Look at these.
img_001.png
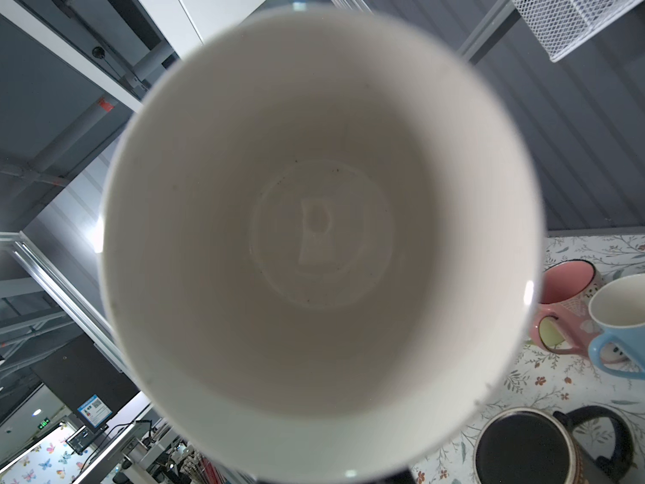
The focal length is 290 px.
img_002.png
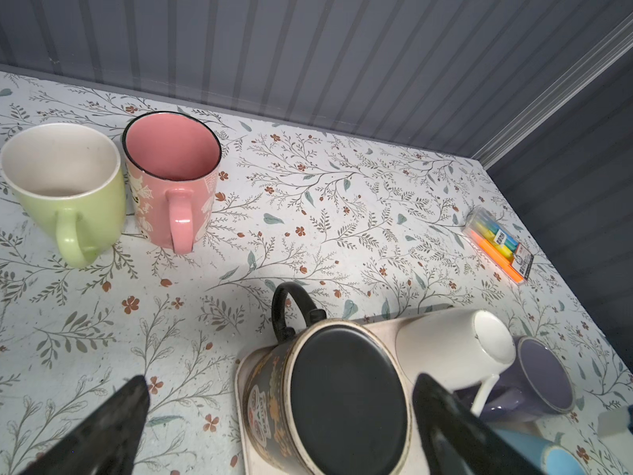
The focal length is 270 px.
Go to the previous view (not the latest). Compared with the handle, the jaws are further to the left in the image.
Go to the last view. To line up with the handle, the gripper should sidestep left.
